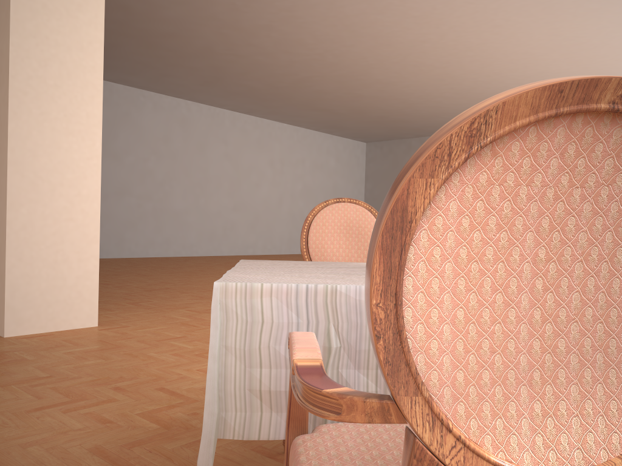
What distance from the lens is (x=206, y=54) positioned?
33.1 feet

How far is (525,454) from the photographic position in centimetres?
53

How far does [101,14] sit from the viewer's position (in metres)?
4.05

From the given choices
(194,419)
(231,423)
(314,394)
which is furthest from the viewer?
(194,419)

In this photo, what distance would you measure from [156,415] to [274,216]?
46.2 feet

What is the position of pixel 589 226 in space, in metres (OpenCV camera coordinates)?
(0.27, -0.01, 0.52)

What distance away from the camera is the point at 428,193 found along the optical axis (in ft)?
1.62

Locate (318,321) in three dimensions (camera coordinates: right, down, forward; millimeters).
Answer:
(15, 162, 1057)

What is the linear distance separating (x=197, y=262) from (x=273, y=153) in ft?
18.1

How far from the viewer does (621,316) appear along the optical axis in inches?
21.3

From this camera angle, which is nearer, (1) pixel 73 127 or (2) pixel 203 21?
(1) pixel 73 127

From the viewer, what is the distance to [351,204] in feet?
7.71

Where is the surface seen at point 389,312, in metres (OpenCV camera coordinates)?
(0.07, 0.07, 0.52)

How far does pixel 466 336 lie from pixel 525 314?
64 millimetres

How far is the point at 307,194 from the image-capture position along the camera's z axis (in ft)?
56.8

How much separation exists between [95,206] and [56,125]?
25.2 inches

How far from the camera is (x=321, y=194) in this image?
1781 cm

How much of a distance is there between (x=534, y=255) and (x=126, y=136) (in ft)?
42.8

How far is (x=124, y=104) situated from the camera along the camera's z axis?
40.9 ft

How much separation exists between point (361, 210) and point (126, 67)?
33.2ft

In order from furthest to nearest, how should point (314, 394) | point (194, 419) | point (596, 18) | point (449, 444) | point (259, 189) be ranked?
point (259, 189) > point (596, 18) > point (194, 419) > point (314, 394) > point (449, 444)

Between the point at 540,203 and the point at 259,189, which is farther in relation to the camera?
the point at 259,189
